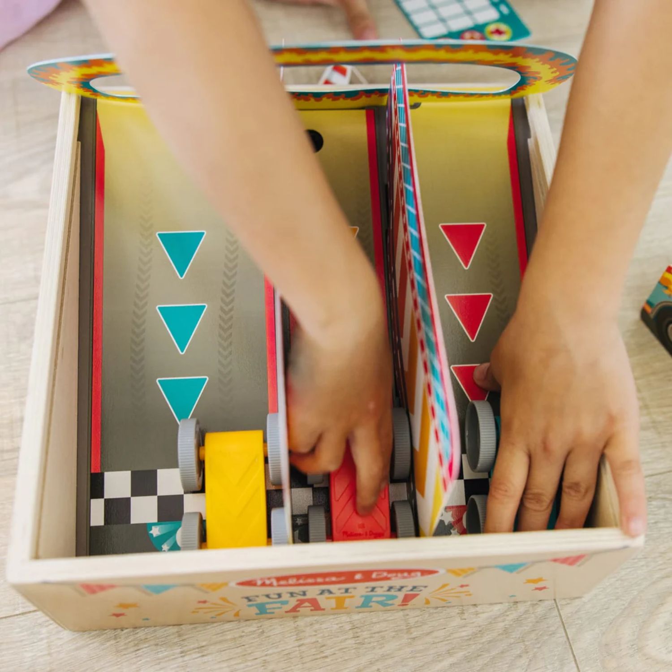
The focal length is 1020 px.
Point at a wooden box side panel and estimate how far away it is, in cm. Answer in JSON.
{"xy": [317, 589], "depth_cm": 47.3}
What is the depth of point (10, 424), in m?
0.586
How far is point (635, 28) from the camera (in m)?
0.443
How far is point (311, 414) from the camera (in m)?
0.458
